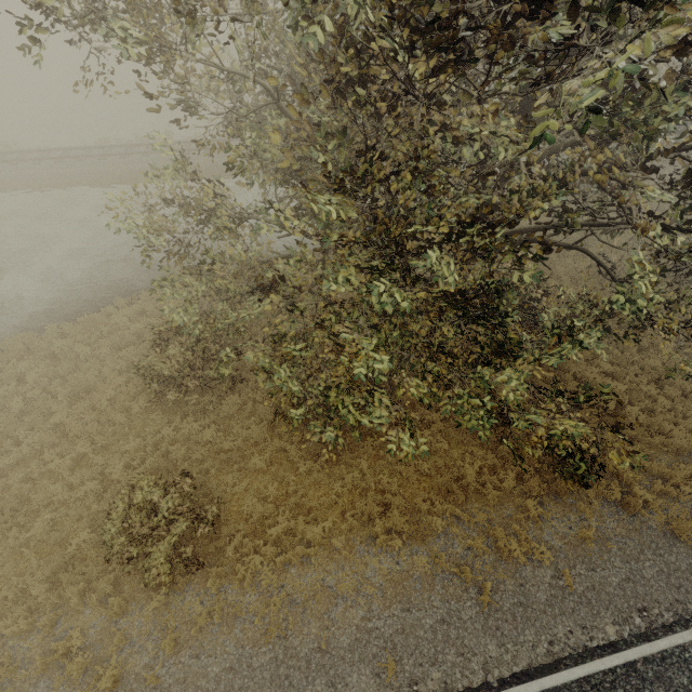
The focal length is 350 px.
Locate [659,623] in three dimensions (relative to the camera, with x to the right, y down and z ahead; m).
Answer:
(7.53, 6.68, 8.33)

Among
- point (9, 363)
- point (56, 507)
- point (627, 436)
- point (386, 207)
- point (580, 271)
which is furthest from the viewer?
point (580, 271)

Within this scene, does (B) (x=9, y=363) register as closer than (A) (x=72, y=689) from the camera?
No

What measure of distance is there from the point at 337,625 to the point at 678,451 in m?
11.9

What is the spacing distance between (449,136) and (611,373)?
1249cm

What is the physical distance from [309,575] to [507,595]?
5.01 m

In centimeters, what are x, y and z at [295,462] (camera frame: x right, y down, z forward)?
(-159, 368, 1097)

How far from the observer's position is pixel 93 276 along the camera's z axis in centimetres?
1720

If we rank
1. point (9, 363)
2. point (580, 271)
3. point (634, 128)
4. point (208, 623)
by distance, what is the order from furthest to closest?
point (580, 271) > point (9, 363) > point (208, 623) > point (634, 128)

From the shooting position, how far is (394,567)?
907 centimetres

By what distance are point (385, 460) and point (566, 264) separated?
559 inches

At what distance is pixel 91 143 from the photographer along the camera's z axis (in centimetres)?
2844

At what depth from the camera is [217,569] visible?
8.73m

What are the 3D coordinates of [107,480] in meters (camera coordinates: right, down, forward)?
(-7.34, 4.14, 10.65)

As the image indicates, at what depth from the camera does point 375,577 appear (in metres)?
8.91

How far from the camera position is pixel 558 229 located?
7098mm

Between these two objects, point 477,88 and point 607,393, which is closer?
point 477,88

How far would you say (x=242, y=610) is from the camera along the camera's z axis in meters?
8.46

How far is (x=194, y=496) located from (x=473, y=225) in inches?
393

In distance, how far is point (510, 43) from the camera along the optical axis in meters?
3.22

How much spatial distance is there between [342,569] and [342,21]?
35.5ft

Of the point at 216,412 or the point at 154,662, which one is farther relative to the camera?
the point at 216,412

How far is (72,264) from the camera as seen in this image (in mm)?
17891
